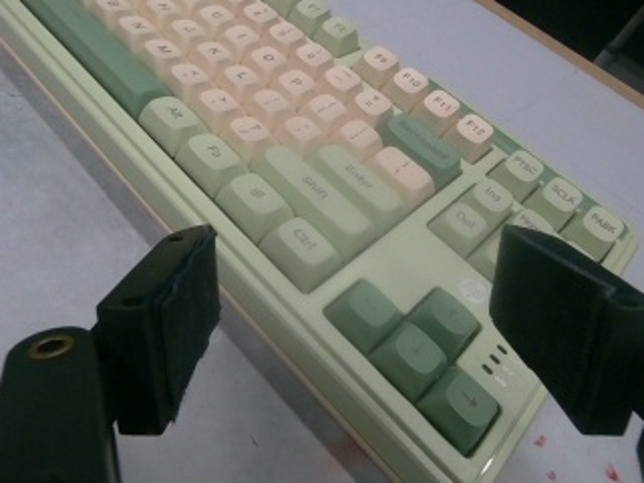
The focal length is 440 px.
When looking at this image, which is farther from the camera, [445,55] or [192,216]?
[445,55]

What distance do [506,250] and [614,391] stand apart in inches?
1.32

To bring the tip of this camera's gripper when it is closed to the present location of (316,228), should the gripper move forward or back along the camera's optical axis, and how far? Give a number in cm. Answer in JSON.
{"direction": "forward", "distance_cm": 3.7}

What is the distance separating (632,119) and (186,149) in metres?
0.35

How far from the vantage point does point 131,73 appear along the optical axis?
16.9cm

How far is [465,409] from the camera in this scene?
0.12 meters

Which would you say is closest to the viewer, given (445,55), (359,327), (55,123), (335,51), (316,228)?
(359,327)

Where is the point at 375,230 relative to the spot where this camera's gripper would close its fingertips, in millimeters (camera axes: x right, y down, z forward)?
(10, -10, 42)

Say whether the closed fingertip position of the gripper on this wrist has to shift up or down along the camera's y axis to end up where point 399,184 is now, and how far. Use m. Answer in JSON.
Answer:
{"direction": "up", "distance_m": 0.029}

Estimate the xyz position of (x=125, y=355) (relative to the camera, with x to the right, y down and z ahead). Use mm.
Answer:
(-30, 17, 67)

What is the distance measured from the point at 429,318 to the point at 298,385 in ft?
0.15

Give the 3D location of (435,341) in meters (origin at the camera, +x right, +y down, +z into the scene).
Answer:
(0.035, 0.031, 0.134)

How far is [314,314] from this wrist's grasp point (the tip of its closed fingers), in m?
0.03

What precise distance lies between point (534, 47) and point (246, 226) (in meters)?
0.35

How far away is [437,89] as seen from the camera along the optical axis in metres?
0.22

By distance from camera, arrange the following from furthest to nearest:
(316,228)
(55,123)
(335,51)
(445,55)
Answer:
(445,55) > (335,51) > (55,123) > (316,228)

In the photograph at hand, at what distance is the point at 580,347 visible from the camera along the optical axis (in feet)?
0.24

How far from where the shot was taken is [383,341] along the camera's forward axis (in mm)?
133

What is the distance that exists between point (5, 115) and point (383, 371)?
6.98 inches

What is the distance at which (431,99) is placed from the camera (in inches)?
7.78

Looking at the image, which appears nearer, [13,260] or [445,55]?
[13,260]

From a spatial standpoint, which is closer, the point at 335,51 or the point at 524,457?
the point at 524,457

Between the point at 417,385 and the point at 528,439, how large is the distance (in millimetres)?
60

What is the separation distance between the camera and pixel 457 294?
150 millimetres

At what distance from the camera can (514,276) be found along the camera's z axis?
3.63 inches

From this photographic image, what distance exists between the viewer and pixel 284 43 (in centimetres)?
20.2

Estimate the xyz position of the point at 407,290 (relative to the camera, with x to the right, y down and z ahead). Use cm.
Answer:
(2.9, 1.6, 14.7)
